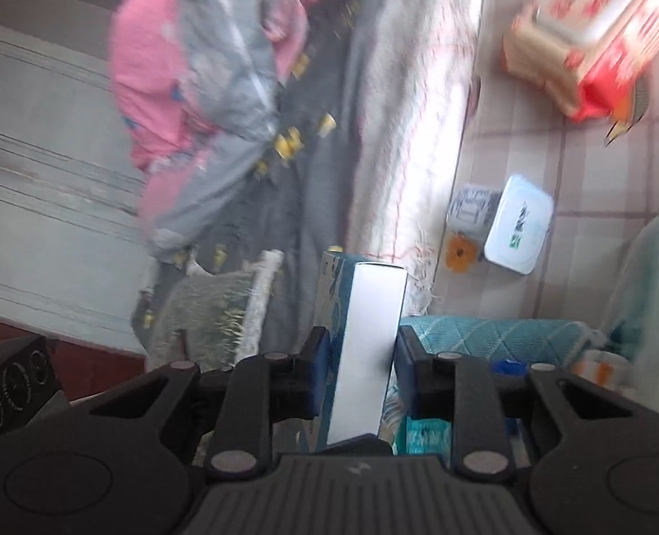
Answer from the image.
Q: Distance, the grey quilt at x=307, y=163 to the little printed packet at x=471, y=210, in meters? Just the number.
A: 0.326
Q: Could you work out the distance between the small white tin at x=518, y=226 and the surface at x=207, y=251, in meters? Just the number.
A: 0.843
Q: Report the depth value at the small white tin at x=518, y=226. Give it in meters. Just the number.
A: 0.287
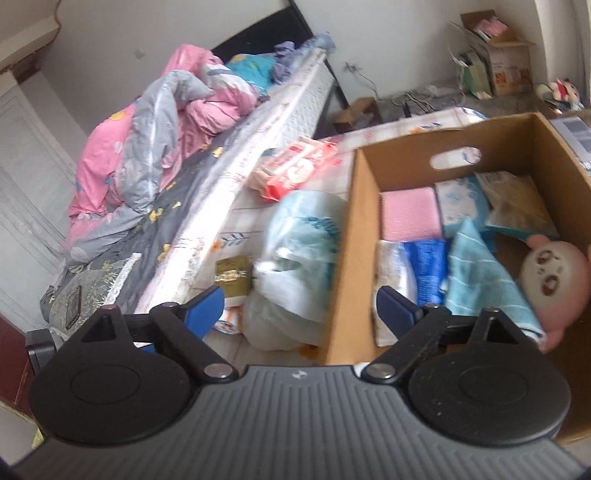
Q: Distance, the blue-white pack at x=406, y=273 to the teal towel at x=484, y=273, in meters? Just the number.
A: 0.091
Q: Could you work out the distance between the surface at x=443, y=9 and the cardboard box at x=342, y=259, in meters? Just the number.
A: 1.894
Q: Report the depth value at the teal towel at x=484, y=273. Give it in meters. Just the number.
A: 0.249
